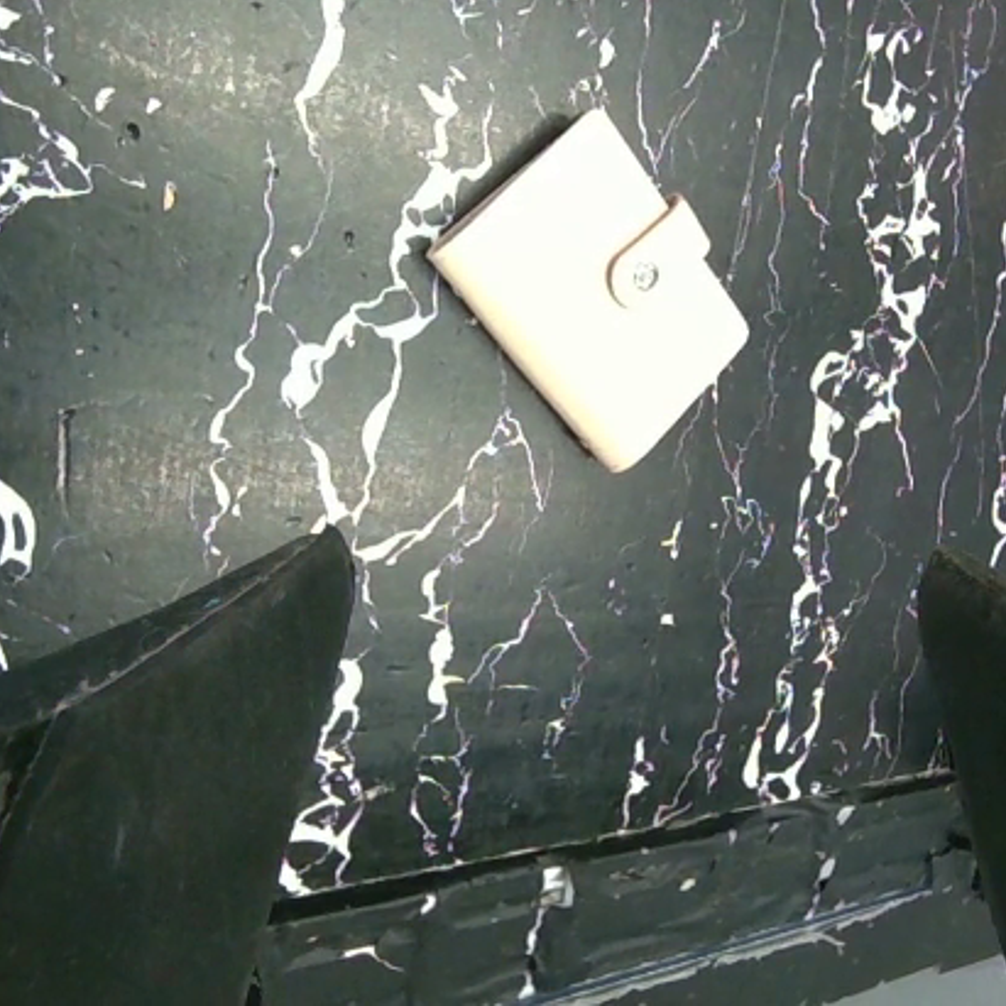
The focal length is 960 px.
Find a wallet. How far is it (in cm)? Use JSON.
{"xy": [578, 265], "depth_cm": 31.7}
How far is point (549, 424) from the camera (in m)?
0.345
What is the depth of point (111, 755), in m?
0.083
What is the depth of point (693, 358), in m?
0.350
